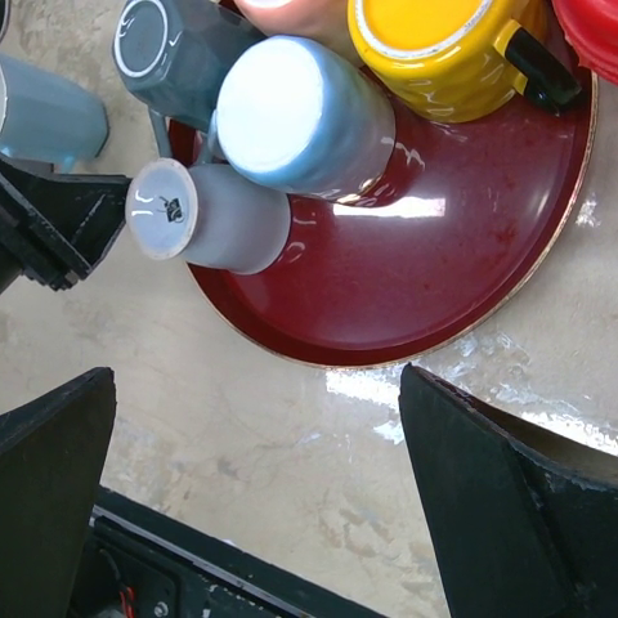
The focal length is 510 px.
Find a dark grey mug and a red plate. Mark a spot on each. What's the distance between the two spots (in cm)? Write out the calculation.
Dark grey mug: pixel (177, 48), depth ~ 29.2 cm
Red plate: pixel (371, 286), depth ~ 35.2 cm
Gap across the image ~ 18.4 cm
Depth gap = 35.2 - 29.2 = 6.0 cm
Straight-line distance = sqrt(gap across the image**2 + depth gap**2) = sqrt(18.4**2 + 6.0**2) = 19.4 cm
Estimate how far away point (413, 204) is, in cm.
33.1
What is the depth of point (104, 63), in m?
0.49
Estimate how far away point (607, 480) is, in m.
0.07
